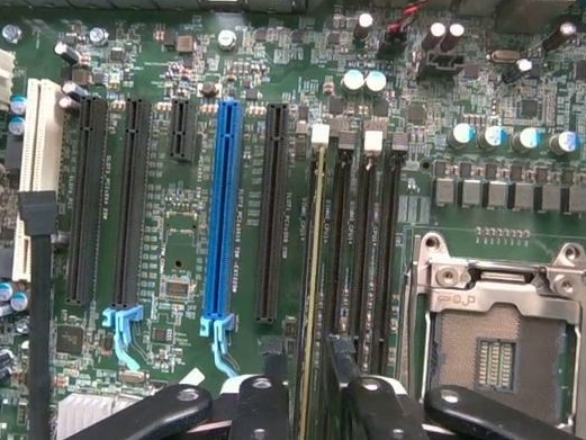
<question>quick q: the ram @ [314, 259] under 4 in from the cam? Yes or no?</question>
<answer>no</answer>
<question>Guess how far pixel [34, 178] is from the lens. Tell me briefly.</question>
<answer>The camera is 7.1 in from pixel [34, 178].</answer>
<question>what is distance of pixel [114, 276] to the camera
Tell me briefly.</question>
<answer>Its depth is about 7.5 in.</answer>
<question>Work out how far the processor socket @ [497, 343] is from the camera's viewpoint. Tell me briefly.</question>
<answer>Close to 7.2 in.</answer>
